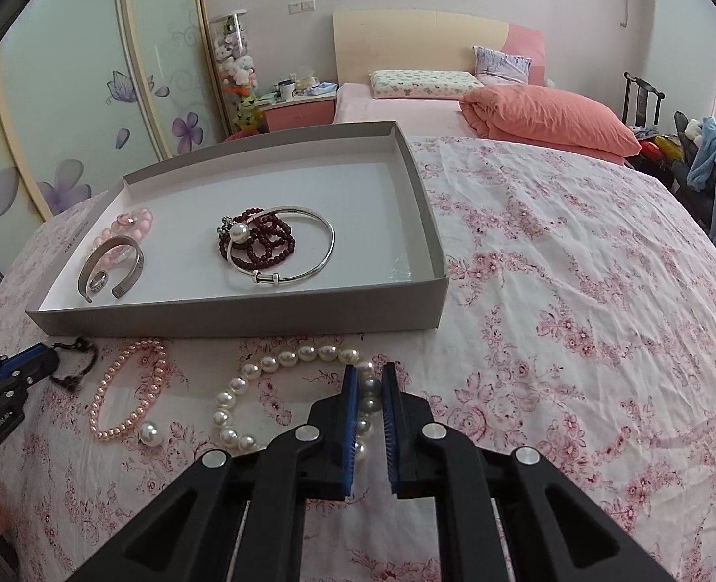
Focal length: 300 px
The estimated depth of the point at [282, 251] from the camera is 18 centimetres.
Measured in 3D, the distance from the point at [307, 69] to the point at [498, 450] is 220 centimetres.
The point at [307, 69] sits 161 centimetres from the camera.
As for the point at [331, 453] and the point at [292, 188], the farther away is the point at [292, 188].
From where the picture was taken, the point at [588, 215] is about 20 centimetres away.
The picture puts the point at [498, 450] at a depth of 10 centimetres.
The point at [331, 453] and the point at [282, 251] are 13 centimetres apart.
